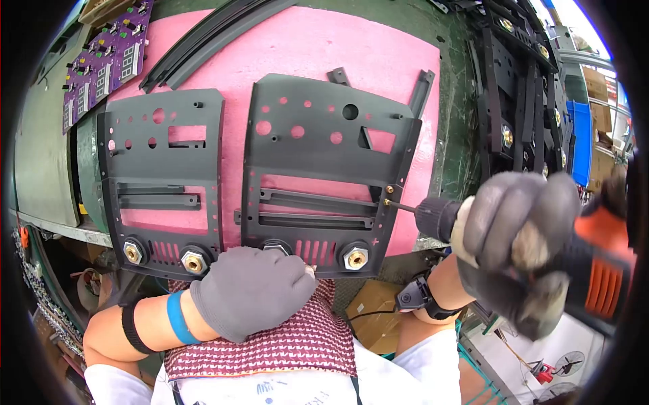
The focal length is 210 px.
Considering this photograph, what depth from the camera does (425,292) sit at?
214mm

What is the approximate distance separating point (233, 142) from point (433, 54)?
0.250 meters

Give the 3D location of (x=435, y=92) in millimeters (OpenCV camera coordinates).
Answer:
(132, -131, 196)

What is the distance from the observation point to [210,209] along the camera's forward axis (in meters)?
0.175

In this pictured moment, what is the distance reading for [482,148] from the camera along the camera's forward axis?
21.1 cm

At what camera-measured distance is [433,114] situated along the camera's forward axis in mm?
205

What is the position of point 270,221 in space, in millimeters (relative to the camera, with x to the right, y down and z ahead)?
(-53, 20, 201)

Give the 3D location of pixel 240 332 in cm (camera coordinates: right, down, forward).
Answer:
(-6.9, 10.8, 13.5)

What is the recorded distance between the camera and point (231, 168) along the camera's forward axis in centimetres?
17.8

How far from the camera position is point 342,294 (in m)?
1.258

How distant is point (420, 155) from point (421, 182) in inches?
1.31

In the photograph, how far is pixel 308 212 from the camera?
0.209m

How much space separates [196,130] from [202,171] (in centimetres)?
4.1

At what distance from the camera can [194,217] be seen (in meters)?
0.185

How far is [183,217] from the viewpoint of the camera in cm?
18.4
